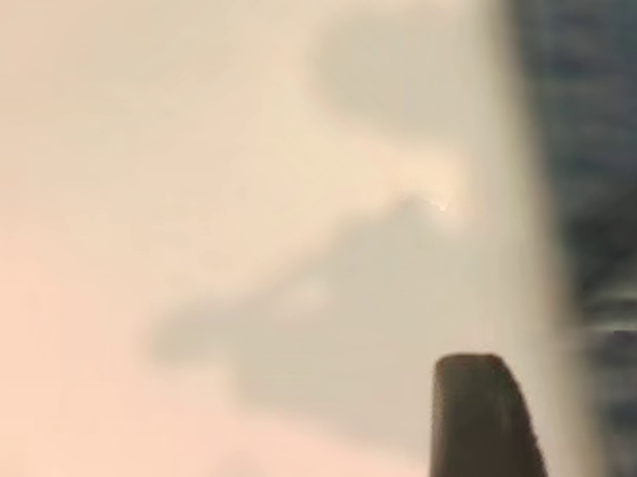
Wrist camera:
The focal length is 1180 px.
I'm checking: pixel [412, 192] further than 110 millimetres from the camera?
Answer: yes
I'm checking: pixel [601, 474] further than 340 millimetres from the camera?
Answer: no
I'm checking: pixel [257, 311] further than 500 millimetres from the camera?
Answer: no
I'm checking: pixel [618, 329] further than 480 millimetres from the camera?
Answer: no
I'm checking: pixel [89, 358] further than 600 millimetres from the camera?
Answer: no
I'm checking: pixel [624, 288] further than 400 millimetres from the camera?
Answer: no
